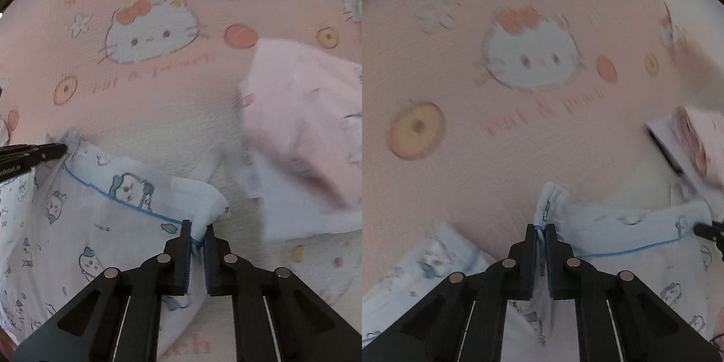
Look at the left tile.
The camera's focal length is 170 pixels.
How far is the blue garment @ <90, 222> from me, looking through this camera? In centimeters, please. Its depth is about 12.1 centimeters.
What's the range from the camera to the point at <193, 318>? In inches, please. That's 3.3 inches.
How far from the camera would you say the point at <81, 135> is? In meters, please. It's roughly 0.168 meters from the lens.
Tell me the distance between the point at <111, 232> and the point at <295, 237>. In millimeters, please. The distance is about 130 millimeters.
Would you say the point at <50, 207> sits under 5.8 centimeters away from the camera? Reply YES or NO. NO
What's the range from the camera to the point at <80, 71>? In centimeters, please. Maybe 25.3 centimeters.
